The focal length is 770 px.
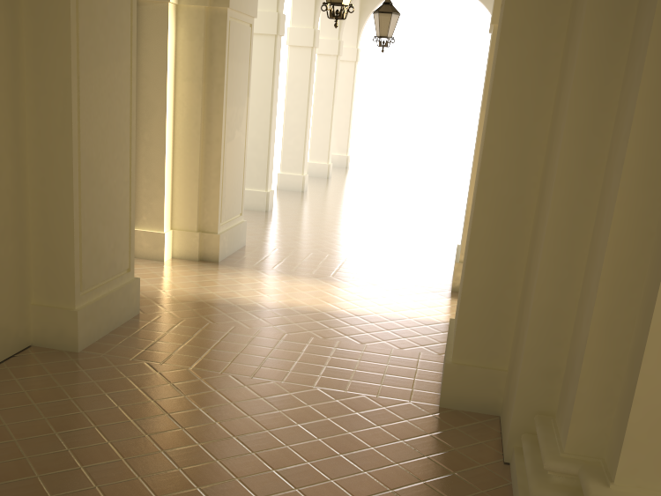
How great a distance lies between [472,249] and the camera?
260 inches

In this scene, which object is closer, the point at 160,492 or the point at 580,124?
the point at 160,492

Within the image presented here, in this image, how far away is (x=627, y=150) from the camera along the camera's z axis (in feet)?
15.1

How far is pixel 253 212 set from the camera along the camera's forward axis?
16606 millimetres

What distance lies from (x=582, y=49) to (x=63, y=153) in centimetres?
445

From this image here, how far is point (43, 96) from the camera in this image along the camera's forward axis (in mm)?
7012

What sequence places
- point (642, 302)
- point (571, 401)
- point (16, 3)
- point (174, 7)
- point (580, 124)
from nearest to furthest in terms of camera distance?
point (642, 302), point (571, 401), point (580, 124), point (16, 3), point (174, 7)

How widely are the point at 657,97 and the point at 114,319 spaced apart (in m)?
5.71

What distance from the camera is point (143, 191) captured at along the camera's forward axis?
11365 millimetres

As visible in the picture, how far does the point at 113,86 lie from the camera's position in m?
7.77

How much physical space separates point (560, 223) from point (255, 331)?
405cm

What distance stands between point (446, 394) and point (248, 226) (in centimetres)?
867

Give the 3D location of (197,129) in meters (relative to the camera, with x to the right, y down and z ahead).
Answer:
(-1.92, -1.69, 11.37)

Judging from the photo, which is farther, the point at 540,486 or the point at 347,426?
the point at 347,426

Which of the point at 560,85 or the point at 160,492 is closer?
the point at 160,492

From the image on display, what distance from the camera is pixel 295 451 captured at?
18.7 ft

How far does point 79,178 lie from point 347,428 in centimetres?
343

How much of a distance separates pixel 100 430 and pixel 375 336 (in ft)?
12.4

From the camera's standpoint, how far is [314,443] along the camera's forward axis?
588 centimetres

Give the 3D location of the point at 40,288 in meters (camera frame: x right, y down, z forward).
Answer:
(-2.81, 0.39, 7.37)

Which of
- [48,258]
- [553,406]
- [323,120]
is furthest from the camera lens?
[323,120]

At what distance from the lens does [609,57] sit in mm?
5249

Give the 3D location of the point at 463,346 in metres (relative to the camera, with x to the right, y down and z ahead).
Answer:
(1.16, 0.87, 6.76)
